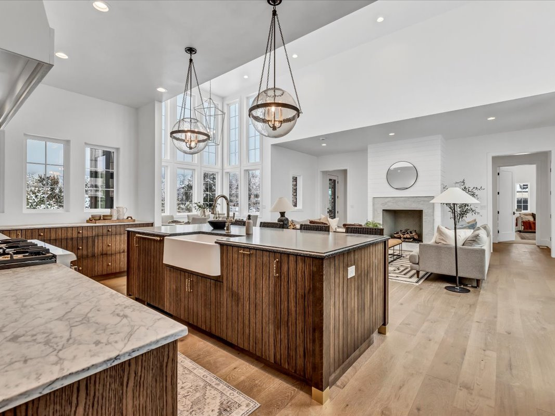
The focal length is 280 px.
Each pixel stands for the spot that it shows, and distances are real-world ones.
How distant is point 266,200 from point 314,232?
17.9 feet

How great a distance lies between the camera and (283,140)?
7695 mm

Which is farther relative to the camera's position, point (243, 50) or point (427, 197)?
point (427, 197)

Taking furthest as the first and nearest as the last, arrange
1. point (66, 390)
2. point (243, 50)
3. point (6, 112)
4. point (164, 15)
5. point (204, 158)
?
1. point (204, 158)
2. point (243, 50)
3. point (164, 15)
4. point (6, 112)
5. point (66, 390)

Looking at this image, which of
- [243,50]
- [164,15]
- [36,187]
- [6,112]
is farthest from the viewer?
[36,187]

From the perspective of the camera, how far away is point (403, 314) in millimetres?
3031

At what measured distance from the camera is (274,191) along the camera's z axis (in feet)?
27.0

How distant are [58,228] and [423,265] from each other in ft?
17.5

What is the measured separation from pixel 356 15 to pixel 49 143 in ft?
19.4

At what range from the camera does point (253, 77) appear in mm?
8110

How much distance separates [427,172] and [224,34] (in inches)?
229

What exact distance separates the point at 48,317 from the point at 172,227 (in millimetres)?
2826

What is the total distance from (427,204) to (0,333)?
7.54 metres

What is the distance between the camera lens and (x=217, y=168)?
30.7 feet

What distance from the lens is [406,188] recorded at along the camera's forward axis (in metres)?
7.14

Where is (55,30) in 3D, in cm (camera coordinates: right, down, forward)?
(-230, -183, 285)

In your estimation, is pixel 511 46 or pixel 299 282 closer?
pixel 299 282

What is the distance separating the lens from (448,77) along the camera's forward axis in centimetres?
523

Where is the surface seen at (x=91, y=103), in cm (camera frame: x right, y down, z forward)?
(-317, -177, 471)

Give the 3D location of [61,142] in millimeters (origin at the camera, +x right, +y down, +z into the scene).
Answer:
(-3541, -1065, 4516)

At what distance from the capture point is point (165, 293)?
2827 millimetres

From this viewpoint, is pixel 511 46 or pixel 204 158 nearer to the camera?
pixel 511 46

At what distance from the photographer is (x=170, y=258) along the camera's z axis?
8.78 ft
